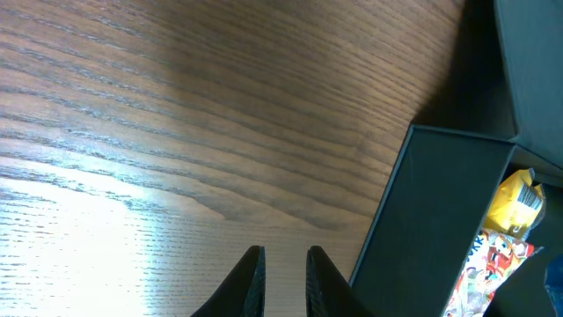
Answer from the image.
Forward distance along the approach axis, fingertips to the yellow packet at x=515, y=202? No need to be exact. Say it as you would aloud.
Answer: Fourteen centimetres.
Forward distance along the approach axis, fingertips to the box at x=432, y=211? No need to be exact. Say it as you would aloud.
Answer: Ten centimetres.
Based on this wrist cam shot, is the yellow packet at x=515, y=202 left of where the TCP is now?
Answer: Nope.
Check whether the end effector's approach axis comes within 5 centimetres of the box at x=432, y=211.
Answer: Nope.
